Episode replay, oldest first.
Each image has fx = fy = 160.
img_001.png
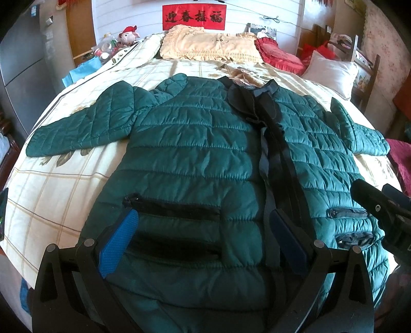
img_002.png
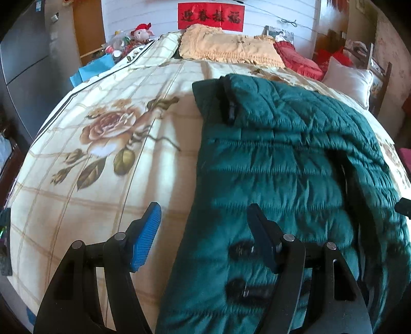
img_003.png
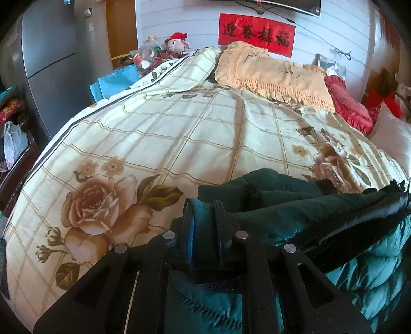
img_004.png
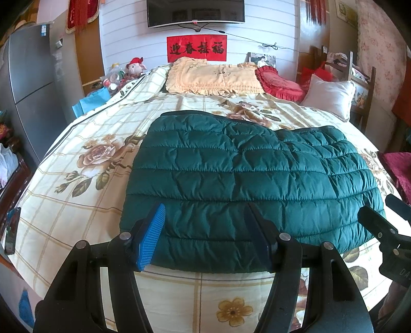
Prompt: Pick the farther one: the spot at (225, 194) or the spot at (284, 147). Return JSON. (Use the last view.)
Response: {"value": "spot at (284, 147)"}

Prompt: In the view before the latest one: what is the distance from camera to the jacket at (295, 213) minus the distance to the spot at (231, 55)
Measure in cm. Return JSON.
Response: {"value_cm": -55.5}

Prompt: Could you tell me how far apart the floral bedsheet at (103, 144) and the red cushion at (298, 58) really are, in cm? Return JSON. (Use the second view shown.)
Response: {"value_cm": 117.5}

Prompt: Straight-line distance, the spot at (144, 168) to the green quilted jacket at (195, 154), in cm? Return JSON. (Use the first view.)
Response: {"value_cm": 7.0}

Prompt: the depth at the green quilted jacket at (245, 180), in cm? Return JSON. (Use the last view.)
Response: {"value_cm": 18.6}

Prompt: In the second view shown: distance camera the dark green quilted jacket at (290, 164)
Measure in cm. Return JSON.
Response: {"value_cm": 17.6}

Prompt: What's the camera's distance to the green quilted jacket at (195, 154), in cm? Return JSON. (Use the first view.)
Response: {"value_cm": 20.6}

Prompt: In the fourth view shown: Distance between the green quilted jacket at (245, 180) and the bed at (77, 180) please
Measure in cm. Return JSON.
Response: {"value_cm": 40.1}

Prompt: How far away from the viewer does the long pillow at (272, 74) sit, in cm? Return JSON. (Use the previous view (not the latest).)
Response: {"value_cm": 62.8}

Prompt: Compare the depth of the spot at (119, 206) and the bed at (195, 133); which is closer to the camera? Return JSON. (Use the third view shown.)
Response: {"value": "spot at (119, 206)"}

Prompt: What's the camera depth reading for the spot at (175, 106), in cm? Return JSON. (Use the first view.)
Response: {"value_cm": 27.0}

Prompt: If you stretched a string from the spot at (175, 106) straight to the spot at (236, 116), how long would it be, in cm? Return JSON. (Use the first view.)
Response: {"value_cm": 11.1}

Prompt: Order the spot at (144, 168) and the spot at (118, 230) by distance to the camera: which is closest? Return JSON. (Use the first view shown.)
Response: {"value": "spot at (118, 230)"}

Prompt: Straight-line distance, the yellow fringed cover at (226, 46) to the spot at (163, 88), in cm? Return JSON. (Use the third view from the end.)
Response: {"value_cm": 67.0}

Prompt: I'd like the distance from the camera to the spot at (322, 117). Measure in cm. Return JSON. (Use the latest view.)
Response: {"value_cm": 60.6}

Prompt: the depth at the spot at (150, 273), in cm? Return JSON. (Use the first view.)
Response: {"value_cm": 11.5}

